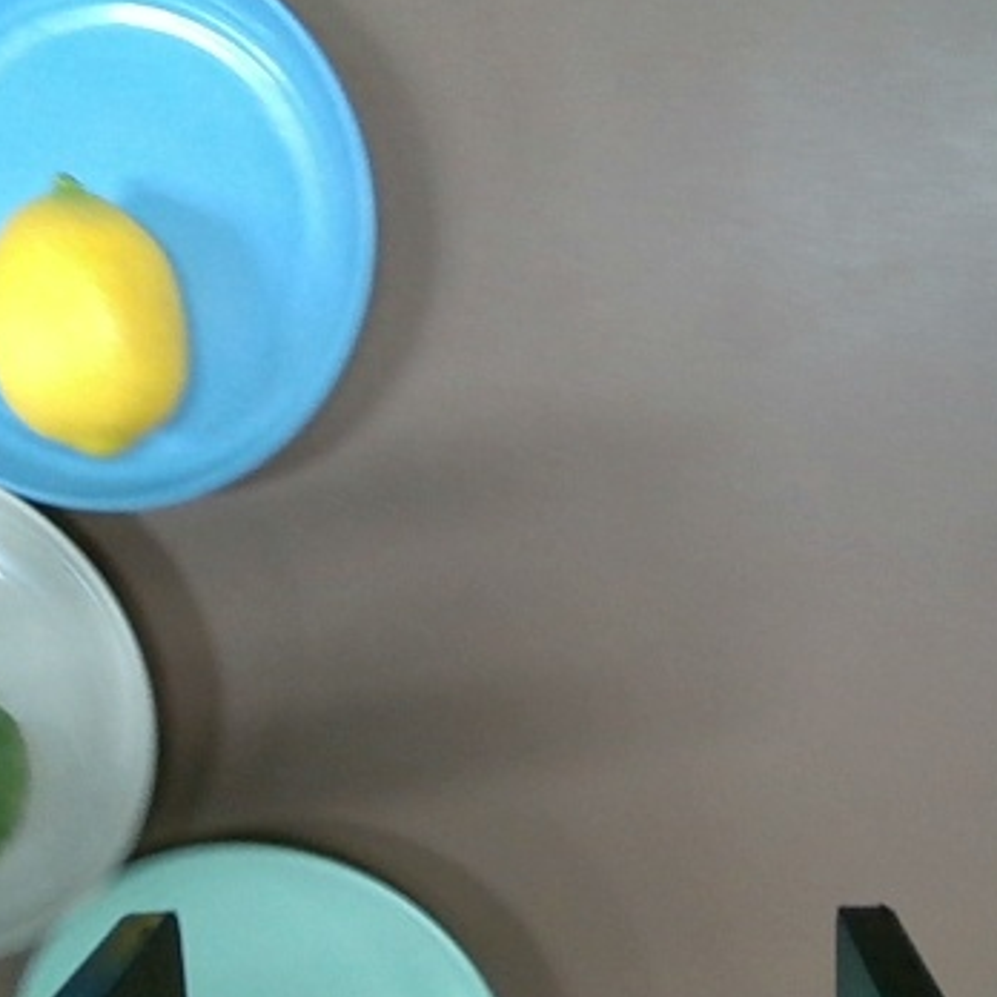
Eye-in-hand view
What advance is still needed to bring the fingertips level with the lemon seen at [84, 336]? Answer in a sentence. The forward distance from the fingertips along the tool axis to the lemon seen at [84, 336] is 7.6 in.
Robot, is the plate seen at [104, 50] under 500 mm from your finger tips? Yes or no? yes
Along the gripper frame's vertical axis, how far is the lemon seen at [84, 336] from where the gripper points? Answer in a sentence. The up/down move of the end effector in its own frame that lines it up with the lemon seen at [84, 336] is 3.8 in up.
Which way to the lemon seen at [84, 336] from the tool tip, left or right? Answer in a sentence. To line up with the lemon seen at [84, 336], the gripper must shift left.
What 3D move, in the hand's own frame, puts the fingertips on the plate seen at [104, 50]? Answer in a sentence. The TCP reaches the plate seen at [104, 50] after a tool-frame translation of 6.1 in to the left, 7.8 in up and 9.7 in forward.
